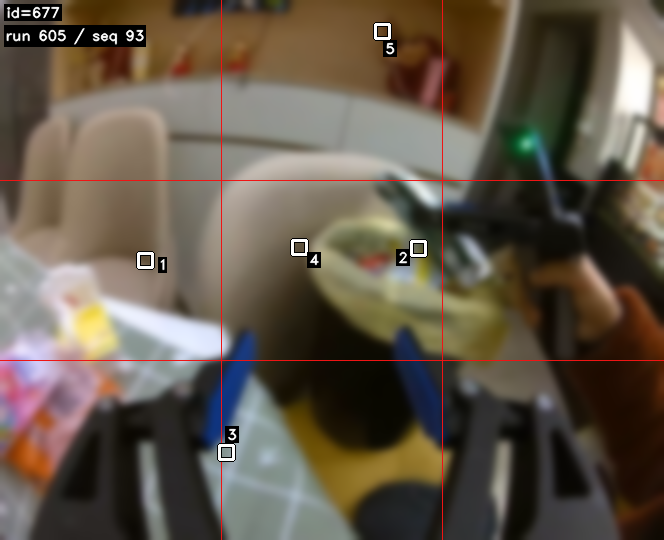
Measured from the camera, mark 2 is 0.31 m away.
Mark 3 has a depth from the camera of 0.15 m.
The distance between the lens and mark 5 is 0.72 m.
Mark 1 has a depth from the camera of 0.72 m.
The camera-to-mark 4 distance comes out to 0.32 m.
